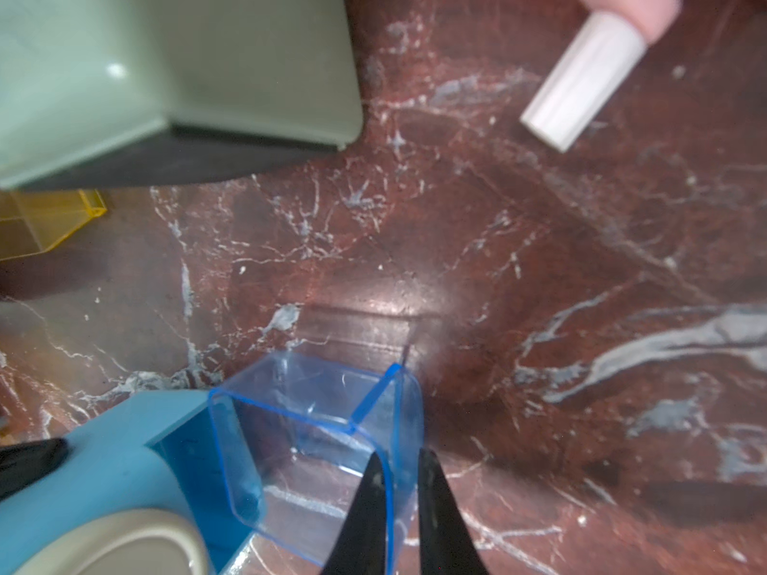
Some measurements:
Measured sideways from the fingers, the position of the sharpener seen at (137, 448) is 0.080 meters left.
